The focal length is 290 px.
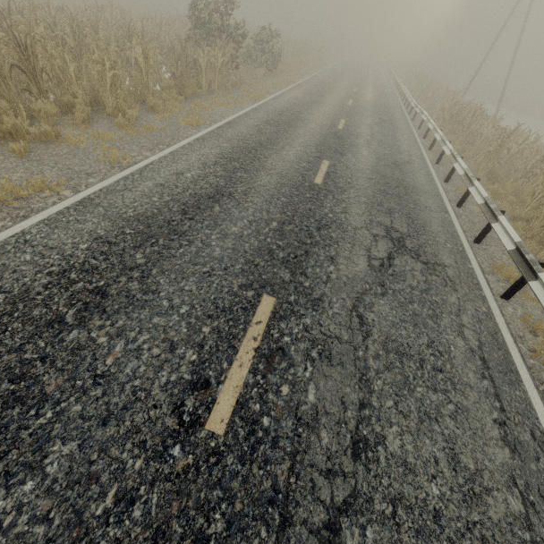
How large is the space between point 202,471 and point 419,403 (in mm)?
2346

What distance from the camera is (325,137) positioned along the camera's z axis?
392 inches

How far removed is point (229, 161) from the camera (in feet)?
22.7

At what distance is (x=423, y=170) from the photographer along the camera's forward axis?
32.1ft

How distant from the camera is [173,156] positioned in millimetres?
6664

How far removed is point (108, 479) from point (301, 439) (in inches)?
60.9

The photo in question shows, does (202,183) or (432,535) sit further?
(202,183)

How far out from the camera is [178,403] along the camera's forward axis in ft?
8.68

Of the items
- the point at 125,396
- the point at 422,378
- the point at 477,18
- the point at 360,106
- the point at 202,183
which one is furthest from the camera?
the point at 477,18

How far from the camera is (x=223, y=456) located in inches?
94.6

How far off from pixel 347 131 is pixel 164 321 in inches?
431

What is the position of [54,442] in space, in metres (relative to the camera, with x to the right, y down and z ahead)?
(-1.69, 1.32, 2.27)

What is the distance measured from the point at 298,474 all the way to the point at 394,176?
836 cm

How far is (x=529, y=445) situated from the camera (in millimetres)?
3120

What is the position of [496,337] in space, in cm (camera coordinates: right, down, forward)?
(340, 99, 430)

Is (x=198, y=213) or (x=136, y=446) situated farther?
(x=198, y=213)

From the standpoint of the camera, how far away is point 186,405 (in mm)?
2641

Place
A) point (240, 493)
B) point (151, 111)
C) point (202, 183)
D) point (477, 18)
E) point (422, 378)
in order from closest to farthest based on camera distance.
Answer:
point (240, 493) → point (422, 378) → point (202, 183) → point (151, 111) → point (477, 18)

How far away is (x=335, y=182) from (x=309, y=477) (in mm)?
6310

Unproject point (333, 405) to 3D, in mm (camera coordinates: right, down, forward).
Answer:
(626, 1358, 2918)

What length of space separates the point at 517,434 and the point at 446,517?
4.92 ft

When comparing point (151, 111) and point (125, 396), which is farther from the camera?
point (151, 111)
